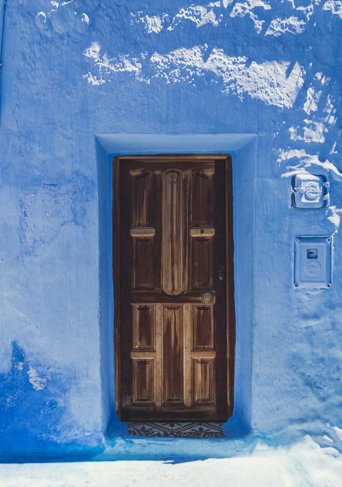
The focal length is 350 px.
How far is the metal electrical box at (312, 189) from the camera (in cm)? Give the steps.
Opposite edges: (291, 194), (329, 194)
Real size ~ 26.1 cm
Size in the image = 329 - 291 = 38 px
Depth = focal length * real size / size in the image = 350 * 26.1 / 38 = 240.4 cm
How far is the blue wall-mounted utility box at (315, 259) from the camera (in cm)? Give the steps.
Opposite edges: (313, 236), (313, 288)
Real size ~ 36.0 cm
Size in the image = 288 - 236 = 52 px
Depth = focal length * real size / size in the image = 350 * 36.0 / 52 = 242.3 cm
